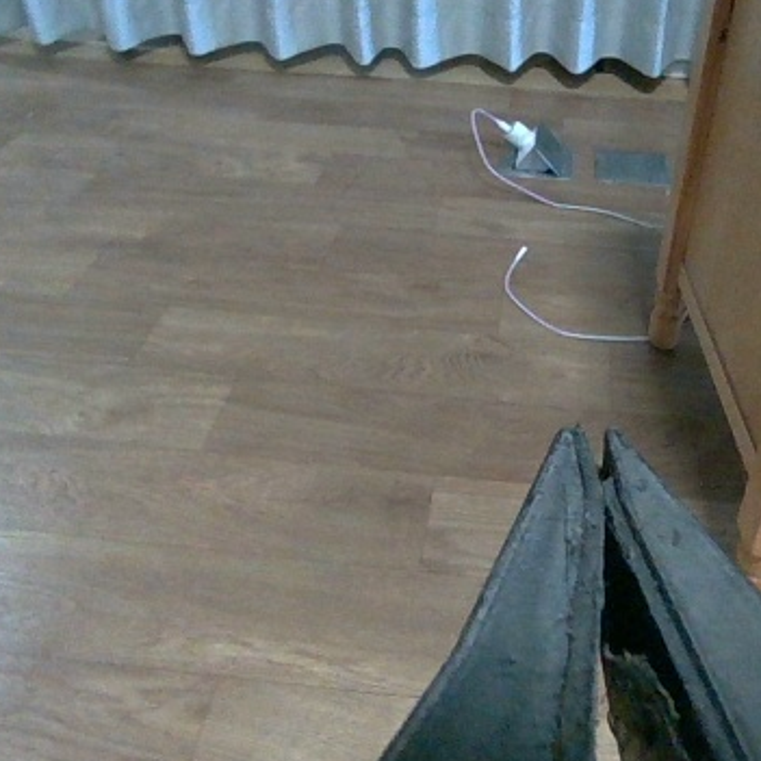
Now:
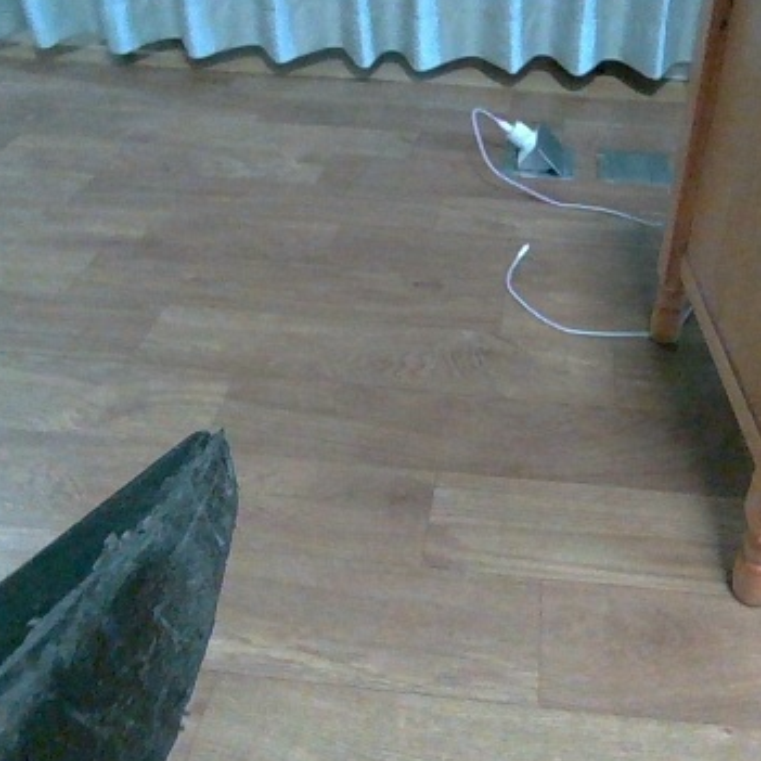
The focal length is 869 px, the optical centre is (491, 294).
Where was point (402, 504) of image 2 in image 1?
[401, 508]
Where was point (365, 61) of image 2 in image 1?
[364, 58]
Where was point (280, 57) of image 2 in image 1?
[280, 54]
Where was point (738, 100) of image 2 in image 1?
[735, 113]
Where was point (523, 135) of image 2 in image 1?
[522, 135]
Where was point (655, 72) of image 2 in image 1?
[654, 70]
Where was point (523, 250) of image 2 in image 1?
[521, 252]
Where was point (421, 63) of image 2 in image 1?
[420, 61]
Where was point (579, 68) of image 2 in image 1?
[578, 66]
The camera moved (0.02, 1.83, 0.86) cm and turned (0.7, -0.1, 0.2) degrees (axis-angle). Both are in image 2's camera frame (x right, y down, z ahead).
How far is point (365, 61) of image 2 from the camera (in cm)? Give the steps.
Match in image 1: (364, 58)
Lens distortion: small
Corrected for the turn = (364, 58) rotated by (-0.7, 0.1, -0.2) degrees = (365, 70)
Disparity in y = 70 - 61 = 9 px, too small to triangulate
Estimated depth ~ 170.1 cm
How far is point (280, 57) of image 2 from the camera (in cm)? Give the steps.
Match in image 1: (280, 54)
Lens distortion: small
Corrected for the turn = (280, 54) rotated by (-0.7, 0.1, -0.2) degrees = (281, 66)
Disparity in y = 66 - 57 = 9 px, too small to triangulate
Estimated depth ~ 170.3 cm
